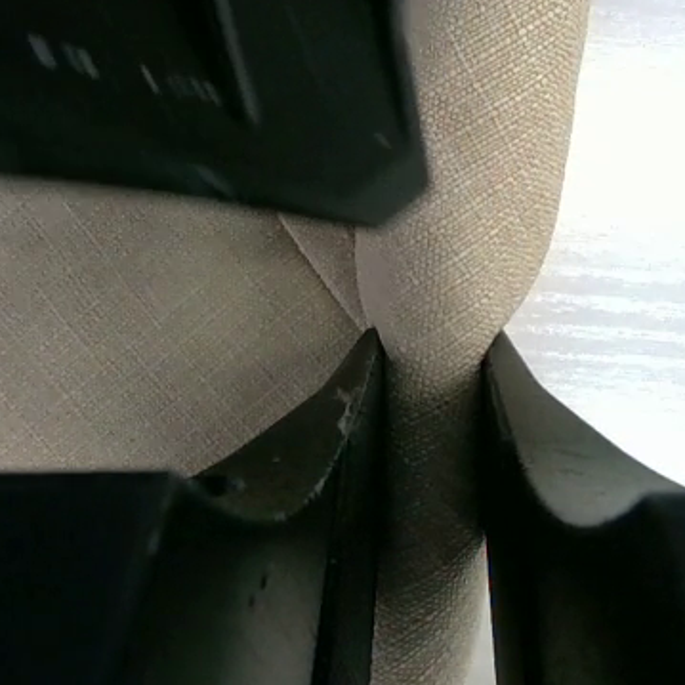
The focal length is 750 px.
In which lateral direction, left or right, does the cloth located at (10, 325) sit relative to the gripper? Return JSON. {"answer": "left"}
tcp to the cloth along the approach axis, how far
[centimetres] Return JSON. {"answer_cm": 0.5}
